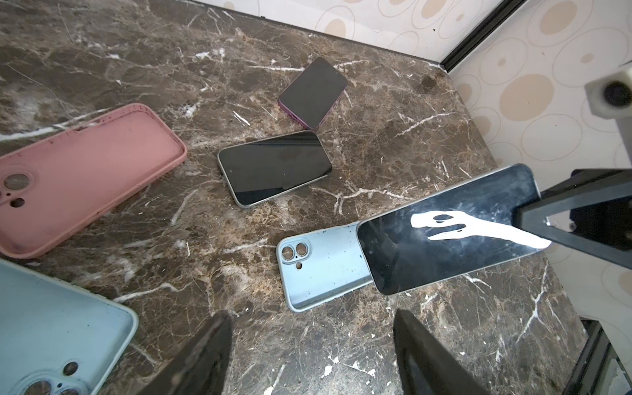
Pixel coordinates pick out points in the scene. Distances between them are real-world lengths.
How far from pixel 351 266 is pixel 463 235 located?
13.5 centimetres

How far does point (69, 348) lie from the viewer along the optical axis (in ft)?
0.53

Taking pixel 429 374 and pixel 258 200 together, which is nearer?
pixel 429 374

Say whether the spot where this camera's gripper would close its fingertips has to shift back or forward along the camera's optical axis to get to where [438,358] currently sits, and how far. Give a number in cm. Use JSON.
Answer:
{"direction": "back", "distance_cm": 2.8}

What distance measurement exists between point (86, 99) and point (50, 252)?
0.14 m

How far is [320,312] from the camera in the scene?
249mm

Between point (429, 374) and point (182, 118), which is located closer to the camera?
point (429, 374)

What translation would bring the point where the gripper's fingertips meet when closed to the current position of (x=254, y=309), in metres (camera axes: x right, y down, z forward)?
(-0.058, 0.054, 0.129)

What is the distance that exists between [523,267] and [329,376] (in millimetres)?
483

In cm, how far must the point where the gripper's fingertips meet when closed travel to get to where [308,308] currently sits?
15.4

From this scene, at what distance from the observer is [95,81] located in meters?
0.23

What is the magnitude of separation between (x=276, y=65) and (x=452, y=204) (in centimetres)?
31.7

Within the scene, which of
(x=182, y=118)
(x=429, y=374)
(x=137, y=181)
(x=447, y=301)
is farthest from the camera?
(x=447, y=301)

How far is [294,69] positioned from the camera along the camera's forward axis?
37.0 cm

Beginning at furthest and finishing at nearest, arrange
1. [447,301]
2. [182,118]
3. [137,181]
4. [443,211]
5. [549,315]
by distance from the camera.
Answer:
1. [549,315]
2. [447,301]
3. [182,118]
4. [137,181]
5. [443,211]

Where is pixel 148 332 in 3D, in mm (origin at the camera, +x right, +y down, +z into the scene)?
(-137, 105, 184)

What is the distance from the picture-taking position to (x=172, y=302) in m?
0.20

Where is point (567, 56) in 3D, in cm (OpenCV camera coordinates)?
(57.6, -29.7, 50.0)

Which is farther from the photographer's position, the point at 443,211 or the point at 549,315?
the point at 549,315

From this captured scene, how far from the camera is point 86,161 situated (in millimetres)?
202

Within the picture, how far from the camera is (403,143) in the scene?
1.407 ft

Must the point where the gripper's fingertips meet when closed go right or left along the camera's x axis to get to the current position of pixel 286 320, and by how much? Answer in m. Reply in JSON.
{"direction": "left", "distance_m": 0.027}

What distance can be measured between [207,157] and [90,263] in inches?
5.27

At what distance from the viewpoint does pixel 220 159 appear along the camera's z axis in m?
0.25

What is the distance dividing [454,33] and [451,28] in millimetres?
26

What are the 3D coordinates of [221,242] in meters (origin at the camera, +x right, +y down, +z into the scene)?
(-0.096, 0.044, 0.231)

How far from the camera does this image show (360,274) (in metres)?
0.29
